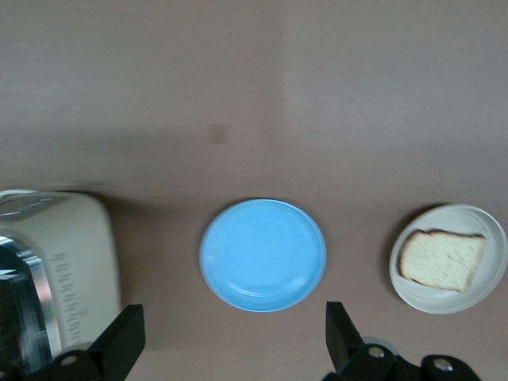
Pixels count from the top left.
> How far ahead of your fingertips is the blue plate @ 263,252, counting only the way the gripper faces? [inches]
13.4 in.
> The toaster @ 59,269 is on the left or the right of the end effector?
Left.
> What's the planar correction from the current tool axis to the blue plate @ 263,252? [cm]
2.2 cm to the right and 6.4 cm down.
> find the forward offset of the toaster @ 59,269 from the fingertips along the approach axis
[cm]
17.7 cm.
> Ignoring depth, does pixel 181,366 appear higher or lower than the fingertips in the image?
Lower.
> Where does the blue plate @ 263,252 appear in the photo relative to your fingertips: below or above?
Above.
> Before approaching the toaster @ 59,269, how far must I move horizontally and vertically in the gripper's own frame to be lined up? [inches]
8.4 in to the left and 1.5 in down.
